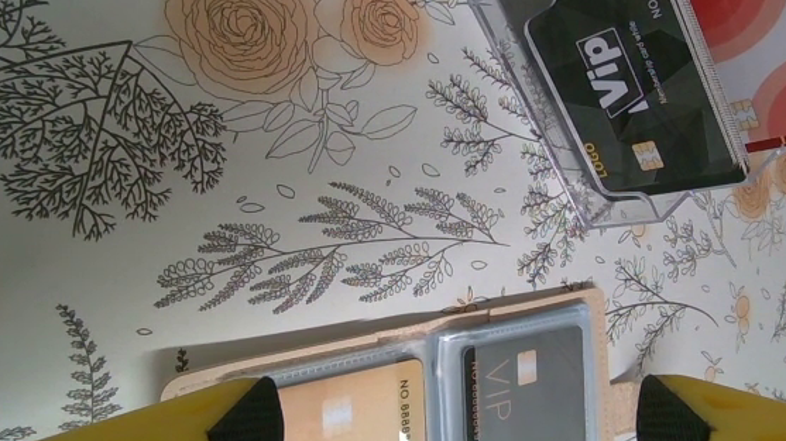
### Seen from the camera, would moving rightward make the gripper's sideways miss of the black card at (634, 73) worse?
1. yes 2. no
2.

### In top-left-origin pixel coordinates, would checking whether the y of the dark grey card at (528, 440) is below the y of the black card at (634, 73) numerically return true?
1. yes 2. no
2.

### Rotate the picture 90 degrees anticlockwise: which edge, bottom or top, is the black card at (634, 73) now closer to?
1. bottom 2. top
2.

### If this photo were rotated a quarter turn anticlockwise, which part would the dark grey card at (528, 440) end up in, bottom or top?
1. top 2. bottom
1.

